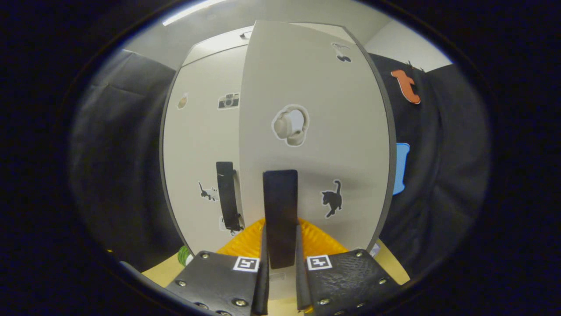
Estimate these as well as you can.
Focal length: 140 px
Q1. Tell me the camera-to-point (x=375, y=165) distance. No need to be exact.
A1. 20cm

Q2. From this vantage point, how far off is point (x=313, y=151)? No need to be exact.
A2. 19cm

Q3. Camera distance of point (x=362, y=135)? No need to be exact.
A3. 19cm

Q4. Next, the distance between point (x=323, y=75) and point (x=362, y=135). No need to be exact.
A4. 13cm

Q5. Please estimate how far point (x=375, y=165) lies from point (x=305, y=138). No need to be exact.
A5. 13cm

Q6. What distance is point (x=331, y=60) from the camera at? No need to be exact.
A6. 17cm

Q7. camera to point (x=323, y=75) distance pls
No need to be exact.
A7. 18cm

